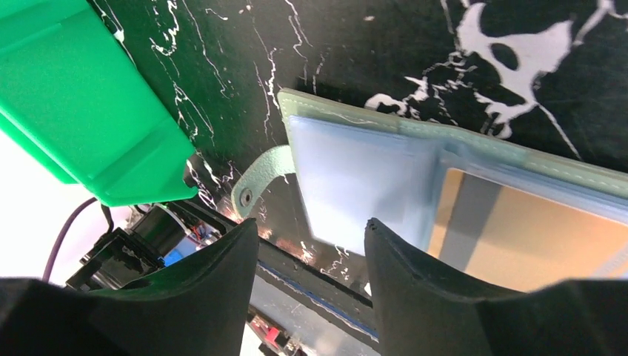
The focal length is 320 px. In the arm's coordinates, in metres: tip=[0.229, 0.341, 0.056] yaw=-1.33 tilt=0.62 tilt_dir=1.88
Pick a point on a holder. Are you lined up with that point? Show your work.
Holder: at (355, 173)
Spot straight below the gripper: (326, 185)
Error right in the image ≈ 0.013 m
Error up in the image ≈ 0.015 m
Image right, in the arm's axes = (cos(yaw), sin(yaw)) = (cos(-1.33), sin(-1.33)) = (0.238, -0.971)
Image up, in the arm's axes = (-sin(yaw), cos(yaw)) = (0.971, 0.238)
Move = error right * image right + error up * image up = 0.013 * (0.238, -0.971) + 0.015 * (0.971, 0.238) = (0.018, -0.009) m
New position = tip + move = (0.229, 0.341) + (0.018, -0.009) = (0.247, 0.332) m
Distance to move = sqrt(0.018^2 + (-0.009)^2) = 0.02012 m
Lined up (within 0.02 m)? 0.02012 >= 0.02, so no
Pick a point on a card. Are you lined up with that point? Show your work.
Card: at (518, 237)
Spot straight below the gripper: (326, 185)
Error right in the image ≈ 0.080 m
Error up in the image ≈ 0.021 m (measured in the arm's xy plane; from this camera angle, the point appears below the landing spot)
Image right, in the arm's axes = (cos(yaw), sin(yaw)) = (cos(-1.33), sin(-1.33)) = (0.238, -0.971)
Image up, in the arm's axes = (-sin(yaw), cos(yaw)) = (0.971, 0.238)
Move = error right * image right + error up * image up = 0.080 * (0.238, -0.971) + 0.021 * (0.971, 0.238) = (0.039, -0.073) m
New position = tip + move = (0.229, 0.341) + (0.039, -0.073) = (0.268, 0.268) m
Distance to move = sqrt(0.039^2 + (-0.073)^2) = 0.083 m
Lined up (within 0.02 m)? 0.083 >= 0.02, so no
